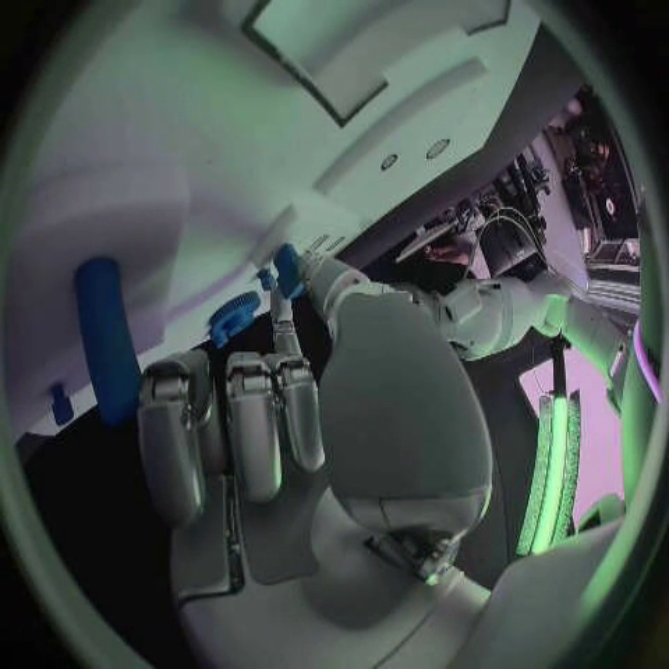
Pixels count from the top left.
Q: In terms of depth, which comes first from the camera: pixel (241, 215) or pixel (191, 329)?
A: Pixel (241, 215).
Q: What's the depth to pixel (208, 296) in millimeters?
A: 134 mm.
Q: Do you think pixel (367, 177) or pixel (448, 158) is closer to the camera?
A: Pixel (367, 177).
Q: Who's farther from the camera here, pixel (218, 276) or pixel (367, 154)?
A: Pixel (218, 276).
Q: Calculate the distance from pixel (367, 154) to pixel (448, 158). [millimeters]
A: 129 mm.
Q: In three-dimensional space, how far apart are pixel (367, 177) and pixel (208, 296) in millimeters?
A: 139 mm.
